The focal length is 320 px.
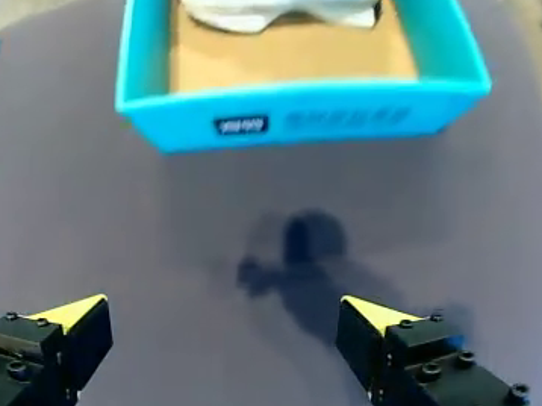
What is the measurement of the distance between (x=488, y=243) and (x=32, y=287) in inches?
26.10

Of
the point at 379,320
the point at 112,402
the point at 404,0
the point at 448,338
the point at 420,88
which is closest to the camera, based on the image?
the point at 448,338

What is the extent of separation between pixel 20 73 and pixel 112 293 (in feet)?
1.39

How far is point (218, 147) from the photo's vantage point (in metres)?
0.38

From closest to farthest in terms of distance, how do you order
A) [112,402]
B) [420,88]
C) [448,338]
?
1. [448,338]
2. [420,88]
3. [112,402]

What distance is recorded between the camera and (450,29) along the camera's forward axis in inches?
11.64

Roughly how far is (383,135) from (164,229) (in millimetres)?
302

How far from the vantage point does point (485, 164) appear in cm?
39.5

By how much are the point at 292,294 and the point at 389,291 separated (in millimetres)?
124

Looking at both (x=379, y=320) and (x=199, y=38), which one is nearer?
(x=379, y=320)

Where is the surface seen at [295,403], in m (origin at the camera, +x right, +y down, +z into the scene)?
(0.041, 0.257, 0.352)

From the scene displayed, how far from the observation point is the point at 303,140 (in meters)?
0.39

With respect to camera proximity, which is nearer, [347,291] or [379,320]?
[379,320]

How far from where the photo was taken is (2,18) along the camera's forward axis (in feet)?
4.20

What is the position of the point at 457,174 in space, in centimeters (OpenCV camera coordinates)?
(26.5, -3.5, 39.2)

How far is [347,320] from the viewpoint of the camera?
0.12m

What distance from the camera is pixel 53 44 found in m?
0.41

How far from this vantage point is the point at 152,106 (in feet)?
0.82

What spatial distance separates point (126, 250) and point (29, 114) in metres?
0.29

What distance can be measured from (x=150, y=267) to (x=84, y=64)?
13.11 inches

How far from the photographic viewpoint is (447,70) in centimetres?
32.8

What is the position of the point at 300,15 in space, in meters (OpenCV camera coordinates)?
(0.051, -0.270, 0.408)

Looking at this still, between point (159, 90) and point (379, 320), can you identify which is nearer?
point (379, 320)
